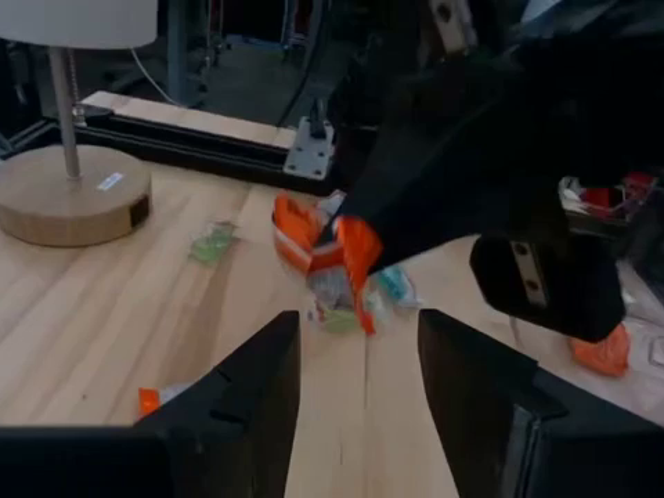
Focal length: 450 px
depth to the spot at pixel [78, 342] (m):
0.31
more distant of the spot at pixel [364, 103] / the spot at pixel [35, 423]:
spot at pixel [364, 103]
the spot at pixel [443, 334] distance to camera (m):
0.09
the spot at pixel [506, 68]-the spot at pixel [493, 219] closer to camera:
spot at pixel [506, 68]
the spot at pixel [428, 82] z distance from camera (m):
0.16
